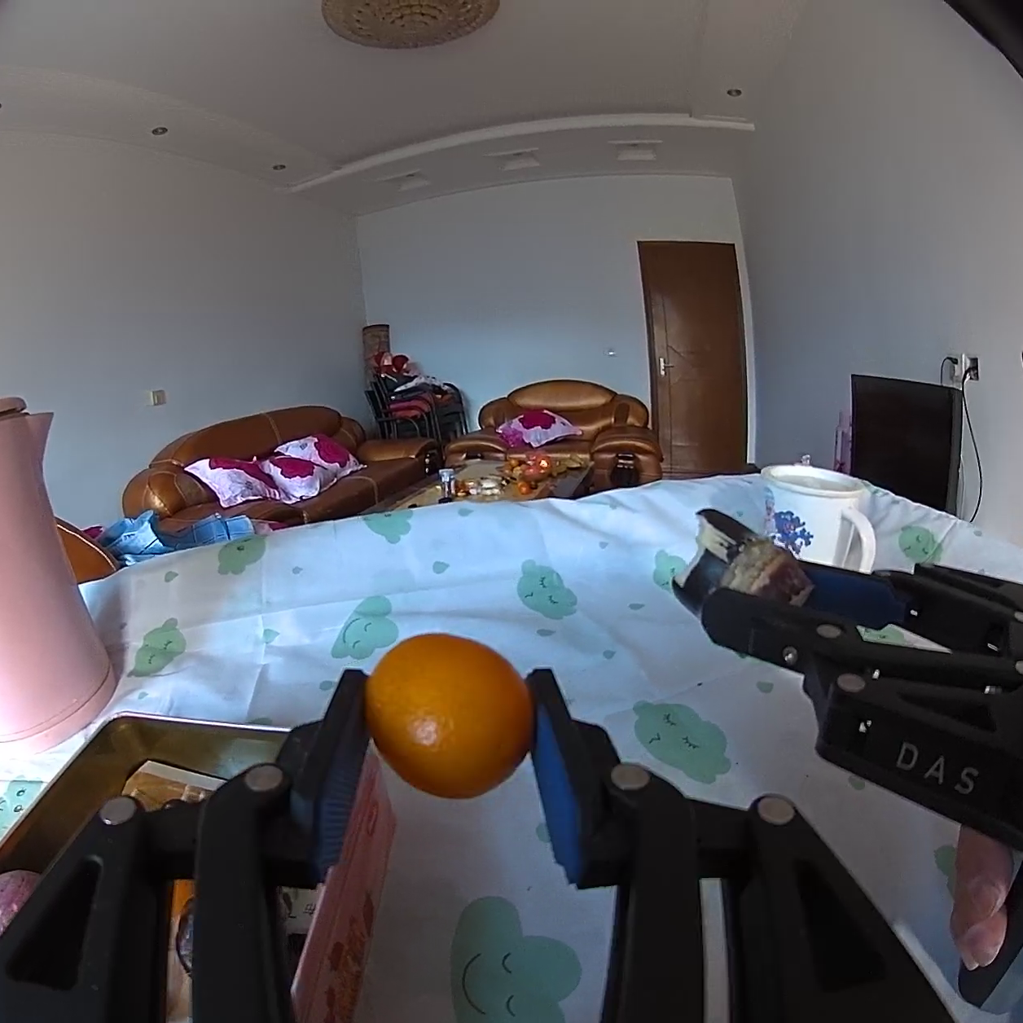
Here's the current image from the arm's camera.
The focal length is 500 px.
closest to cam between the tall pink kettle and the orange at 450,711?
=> the orange
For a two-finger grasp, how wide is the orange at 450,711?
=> 38 millimeters
